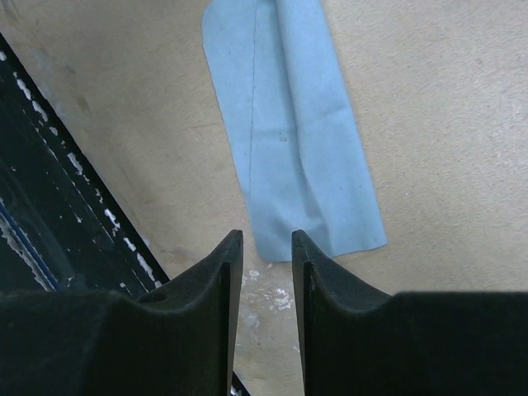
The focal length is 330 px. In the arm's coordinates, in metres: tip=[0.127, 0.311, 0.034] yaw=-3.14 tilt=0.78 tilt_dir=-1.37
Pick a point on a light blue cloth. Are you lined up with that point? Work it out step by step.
Light blue cloth: pixel (301, 167)
Spot straight below the gripper: (275, 226)
Offset right in the picture ≈ 0.013 m
Offset up in the picture ≈ 0.031 m
Picture right, in the arm's axes = (cos(yaw), sin(yaw)) = (cos(-3.14), sin(-3.14)) = (-1.000, -0.002)
Picture up, in the arm's axes = (-sin(yaw), cos(yaw)) = (0.002, -1.000)
Move = offset right · picture right + offset up · picture up = 0.013 · (-1.000, -0.002) + 0.031 · (0.002, -1.000) = (-0.013, -0.031) m
New position = tip + move = (0.127, 0.311) + (-0.013, -0.031) = (0.114, 0.280) m
Length of the move = √((-0.013)² + (-0.031)²) = 0.034 m
Lined up (within 0.02 m)? 0.034 ≥ 0.02, so no
